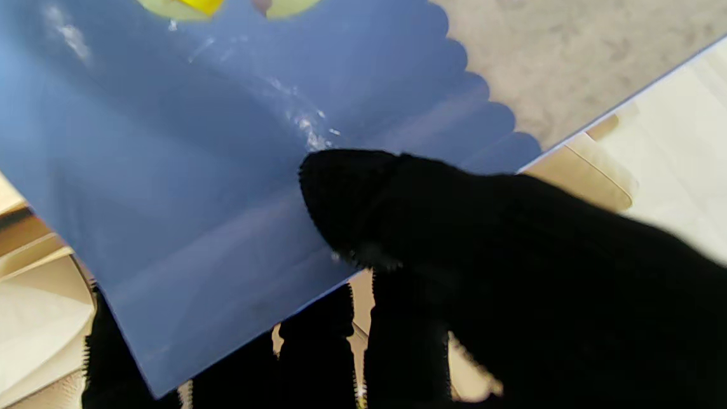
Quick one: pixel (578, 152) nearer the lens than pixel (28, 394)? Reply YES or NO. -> NO.
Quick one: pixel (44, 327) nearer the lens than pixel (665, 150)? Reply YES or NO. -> YES.
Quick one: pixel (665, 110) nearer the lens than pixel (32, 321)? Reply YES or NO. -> NO.
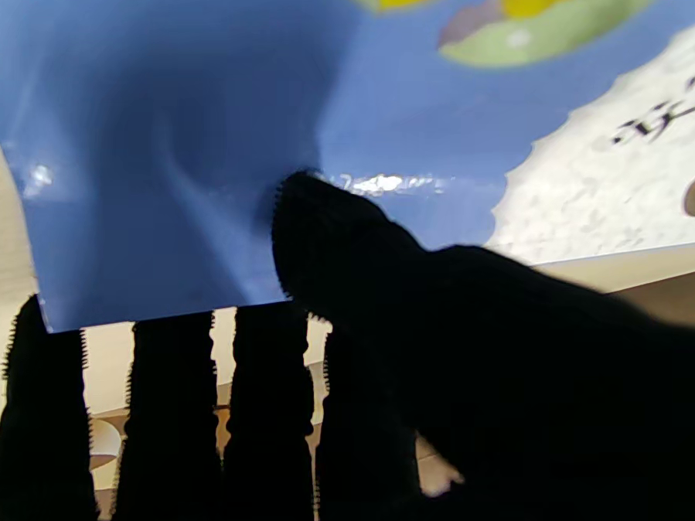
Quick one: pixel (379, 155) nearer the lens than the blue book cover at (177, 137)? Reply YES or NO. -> NO.
